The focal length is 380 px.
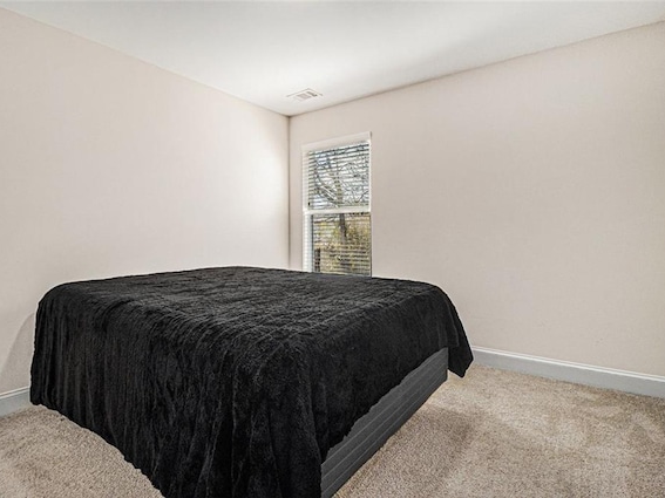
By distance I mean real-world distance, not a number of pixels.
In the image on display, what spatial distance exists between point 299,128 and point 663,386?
3.77 m

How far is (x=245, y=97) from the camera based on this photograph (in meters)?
3.70

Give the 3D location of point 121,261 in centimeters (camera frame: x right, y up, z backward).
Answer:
(-155, -10, -285)

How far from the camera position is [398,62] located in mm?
2918

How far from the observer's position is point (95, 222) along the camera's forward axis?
2.70 meters

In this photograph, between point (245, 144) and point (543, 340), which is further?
point (245, 144)

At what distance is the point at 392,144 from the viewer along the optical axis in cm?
345

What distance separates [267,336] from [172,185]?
2.38 metres

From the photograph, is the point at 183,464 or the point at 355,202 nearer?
the point at 183,464

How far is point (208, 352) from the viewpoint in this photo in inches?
49.0

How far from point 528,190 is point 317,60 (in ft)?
6.12

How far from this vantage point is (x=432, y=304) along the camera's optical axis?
2047mm

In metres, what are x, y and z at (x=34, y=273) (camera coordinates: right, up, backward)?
(-1.84, -0.15, -2.41)

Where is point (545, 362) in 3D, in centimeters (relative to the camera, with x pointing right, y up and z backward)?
(155, -82, -270)

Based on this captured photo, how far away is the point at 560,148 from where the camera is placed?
2629mm

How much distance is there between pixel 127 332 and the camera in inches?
62.8

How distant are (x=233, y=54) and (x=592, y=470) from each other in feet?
10.7

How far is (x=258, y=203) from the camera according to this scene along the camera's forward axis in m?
3.97

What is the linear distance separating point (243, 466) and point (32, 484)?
121 cm

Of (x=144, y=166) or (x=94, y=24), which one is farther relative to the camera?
(x=144, y=166)

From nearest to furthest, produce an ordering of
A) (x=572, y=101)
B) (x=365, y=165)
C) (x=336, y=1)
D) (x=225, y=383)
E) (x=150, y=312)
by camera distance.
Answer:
1. (x=225, y=383)
2. (x=150, y=312)
3. (x=336, y=1)
4. (x=572, y=101)
5. (x=365, y=165)

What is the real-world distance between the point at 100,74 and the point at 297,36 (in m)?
1.41

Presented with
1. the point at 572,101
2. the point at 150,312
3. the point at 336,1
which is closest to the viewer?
the point at 150,312
